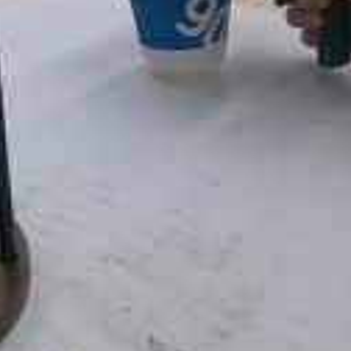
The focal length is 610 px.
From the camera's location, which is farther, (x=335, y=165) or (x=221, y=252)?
(x=335, y=165)

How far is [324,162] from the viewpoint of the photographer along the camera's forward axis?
346 millimetres

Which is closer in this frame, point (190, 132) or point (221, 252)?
point (221, 252)

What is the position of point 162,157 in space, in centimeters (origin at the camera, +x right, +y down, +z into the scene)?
(-0.8, -1.0, 33.9)

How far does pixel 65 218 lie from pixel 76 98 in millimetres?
123

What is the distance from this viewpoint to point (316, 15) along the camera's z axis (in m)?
0.39

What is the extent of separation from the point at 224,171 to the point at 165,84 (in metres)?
0.10

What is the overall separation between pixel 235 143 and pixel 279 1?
0.11 meters

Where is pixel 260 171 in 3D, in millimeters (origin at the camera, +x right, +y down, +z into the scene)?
(46, -3, 336)

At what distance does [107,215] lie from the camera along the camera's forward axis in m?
0.29

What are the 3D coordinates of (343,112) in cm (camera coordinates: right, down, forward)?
(10.9, -4.1, 39.8)

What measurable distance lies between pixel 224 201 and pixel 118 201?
0.176 feet

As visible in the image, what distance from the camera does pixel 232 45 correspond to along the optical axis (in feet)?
1.58

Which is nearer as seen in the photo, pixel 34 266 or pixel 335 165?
pixel 34 266

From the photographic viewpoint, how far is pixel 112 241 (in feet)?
0.92

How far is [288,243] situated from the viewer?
0.941 feet

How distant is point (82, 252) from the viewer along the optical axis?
271 mm

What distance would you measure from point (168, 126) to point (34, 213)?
111mm

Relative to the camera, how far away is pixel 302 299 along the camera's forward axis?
0.26 metres

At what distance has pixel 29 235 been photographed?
277mm

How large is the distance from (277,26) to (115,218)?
0.30 m
